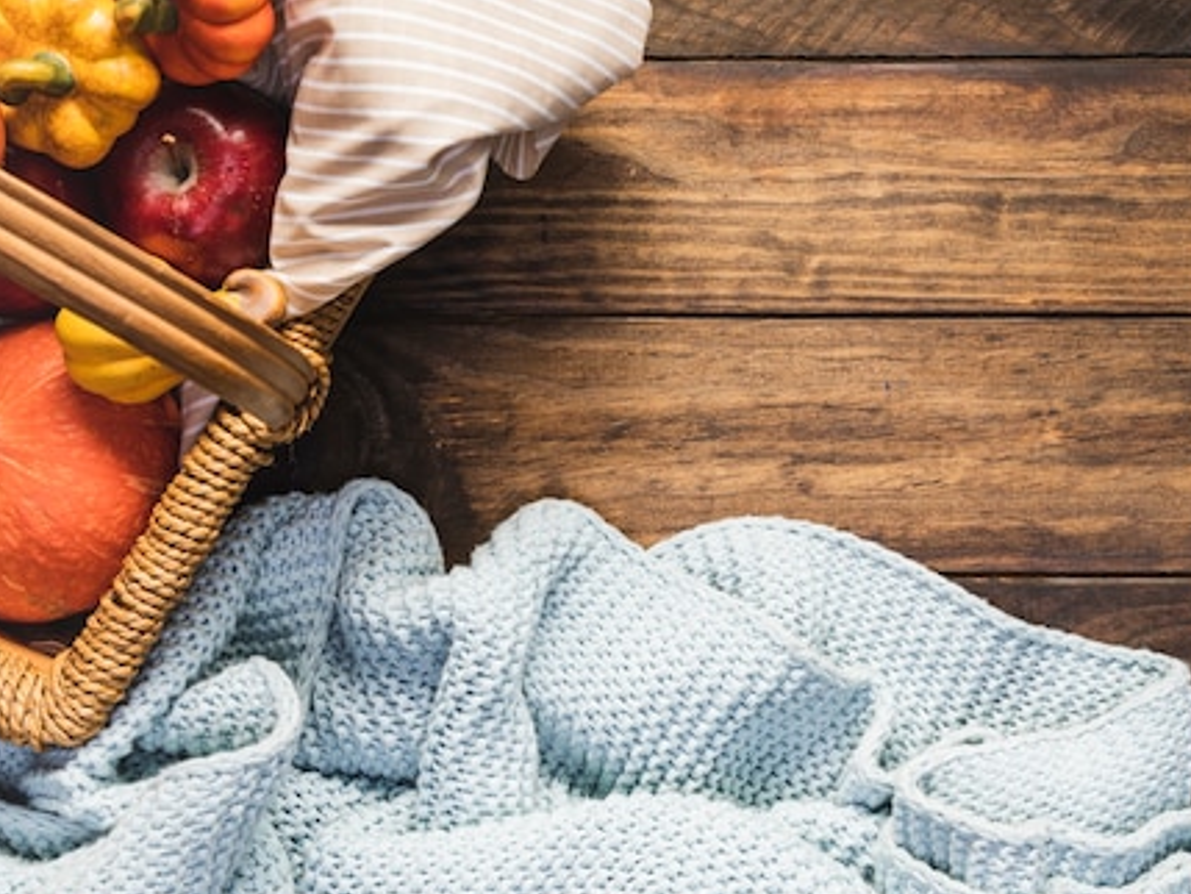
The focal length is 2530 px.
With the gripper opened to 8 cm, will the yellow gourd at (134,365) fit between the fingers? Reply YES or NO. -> YES
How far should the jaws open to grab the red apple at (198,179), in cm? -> 7.6 cm
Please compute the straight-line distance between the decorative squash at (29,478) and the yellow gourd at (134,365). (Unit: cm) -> 6.5 cm
